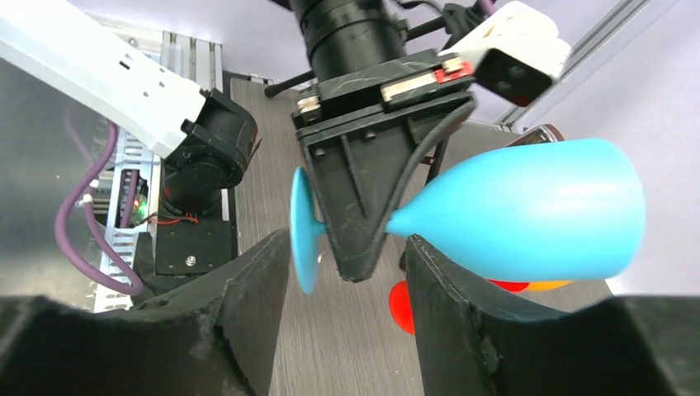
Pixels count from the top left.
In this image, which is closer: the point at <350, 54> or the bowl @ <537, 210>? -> The bowl @ <537, 210> is the nearer one.
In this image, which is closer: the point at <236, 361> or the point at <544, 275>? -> The point at <236, 361> is the nearer one.
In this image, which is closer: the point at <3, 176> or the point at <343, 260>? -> The point at <343, 260> is the nearer one.
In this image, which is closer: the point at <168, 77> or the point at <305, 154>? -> The point at <305, 154> is the nearer one.
